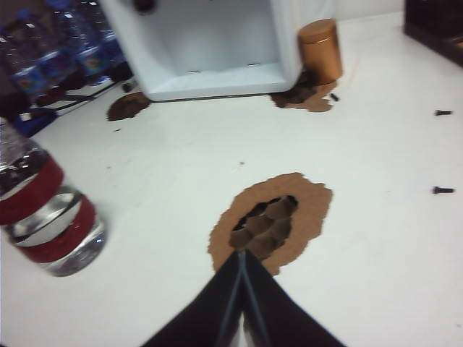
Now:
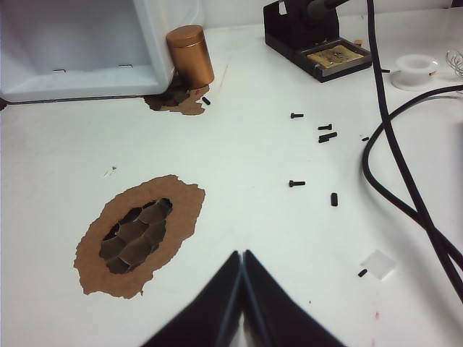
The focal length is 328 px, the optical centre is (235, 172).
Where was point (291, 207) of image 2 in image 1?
[437, 218]
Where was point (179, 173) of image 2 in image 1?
[304, 172]
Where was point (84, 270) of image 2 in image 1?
[216, 256]
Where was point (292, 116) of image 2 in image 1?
[437, 113]
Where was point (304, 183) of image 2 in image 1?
[453, 190]
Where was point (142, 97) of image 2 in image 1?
[269, 94]
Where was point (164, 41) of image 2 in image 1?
[295, 38]
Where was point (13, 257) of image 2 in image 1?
[157, 236]
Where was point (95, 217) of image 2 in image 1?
[225, 208]
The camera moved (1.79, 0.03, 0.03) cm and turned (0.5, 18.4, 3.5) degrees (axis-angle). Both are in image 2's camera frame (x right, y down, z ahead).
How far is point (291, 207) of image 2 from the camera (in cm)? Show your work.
In image 1: (437, 218)
Lens distortion: small
With the camera's turn undone = (437, 218) rotated by (-0.5, -18.4, -3.5) degrees = (314, 207)
Parallax in x = 314 − 291 = 23 px
Pixels from centre = 314 − 235 = 79 px
Depth = (focal length × move right − pixels from centre × move ahead) ÷ parallax = (328 × 1.79 − 79 × 0.03) ÷ 23 = (587.12 − 2.37) ÷ 23 = 584.75 ÷ 23 = 25.4 cm
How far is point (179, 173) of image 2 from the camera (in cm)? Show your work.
In image 1: (304, 172)
Lens distortion: small
With the camera's turn undone = (304, 172) rotated by (-0.5, -18.4, -3.5) degrees = (198, 174)
Parallax in x = 198 − 179 = 19 px
Pixels from centre = 198 − 235 = -37 px
Depth = (focal length × move right − pixels from centre × move ahead) ÷ parallax = (328 × 1.79 − (-37) × 0.03) ÷ 19 = (587.12 − (-1.11)) ÷ 19 = 588.23 ÷ 19 = 31.0 cm
